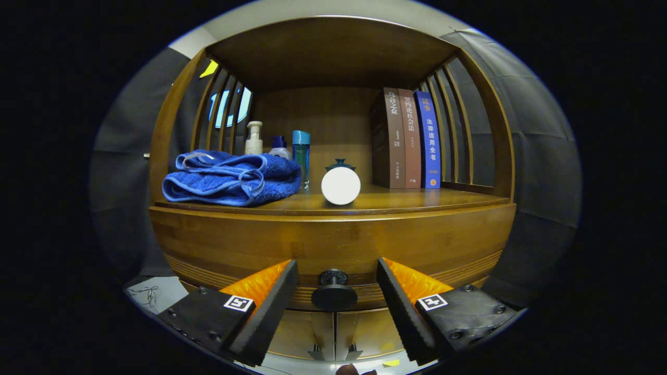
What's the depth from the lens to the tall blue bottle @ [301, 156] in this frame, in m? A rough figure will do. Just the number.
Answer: 0.36
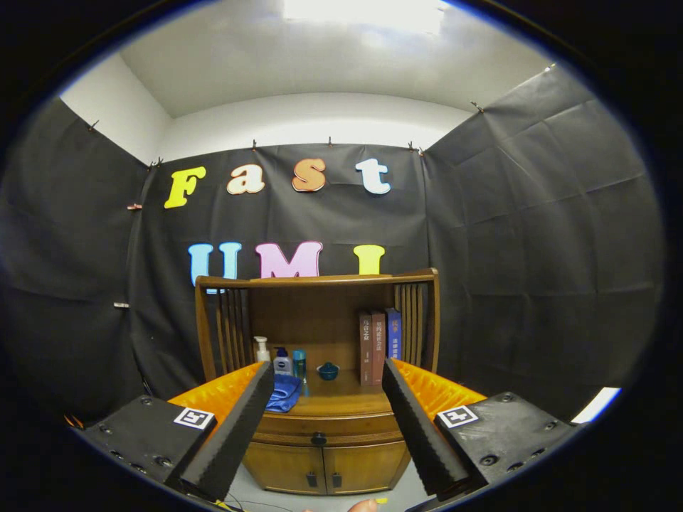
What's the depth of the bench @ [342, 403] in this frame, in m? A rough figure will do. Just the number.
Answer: 0.51
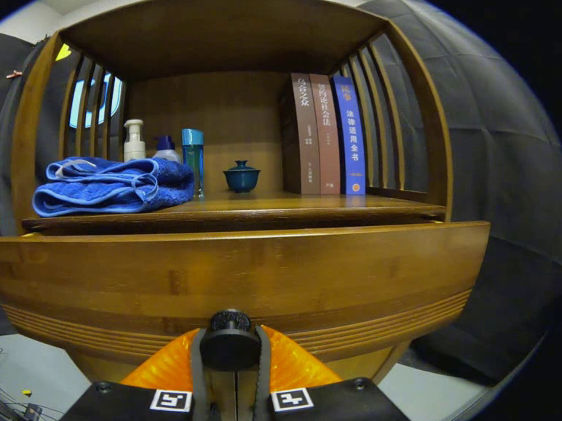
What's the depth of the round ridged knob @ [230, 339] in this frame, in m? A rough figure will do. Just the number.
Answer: 0.11
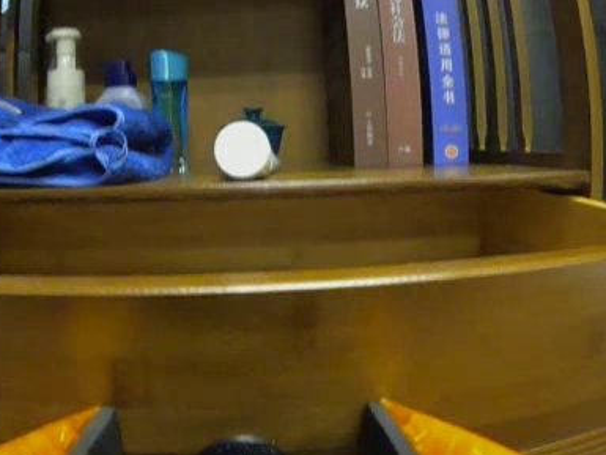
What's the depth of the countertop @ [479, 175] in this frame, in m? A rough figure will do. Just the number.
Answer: 0.34
